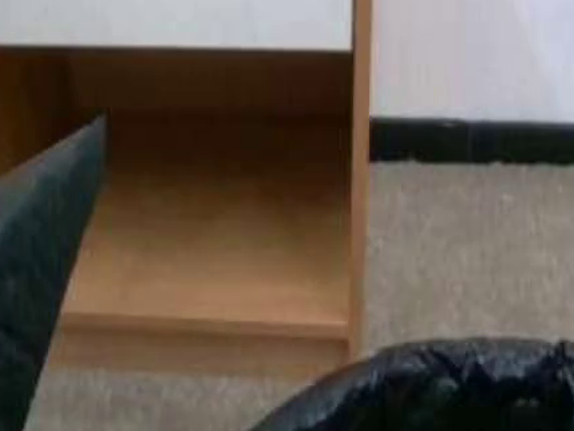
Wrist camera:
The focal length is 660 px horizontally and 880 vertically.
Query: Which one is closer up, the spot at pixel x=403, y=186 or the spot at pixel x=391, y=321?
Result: The spot at pixel x=391, y=321
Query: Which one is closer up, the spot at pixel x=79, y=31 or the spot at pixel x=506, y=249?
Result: The spot at pixel x=79, y=31
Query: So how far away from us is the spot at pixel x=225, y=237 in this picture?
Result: 27.1 inches
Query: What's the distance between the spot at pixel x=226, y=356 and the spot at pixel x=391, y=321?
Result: 7.1 inches
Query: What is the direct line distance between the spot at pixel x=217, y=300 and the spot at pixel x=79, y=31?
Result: 9.4 inches
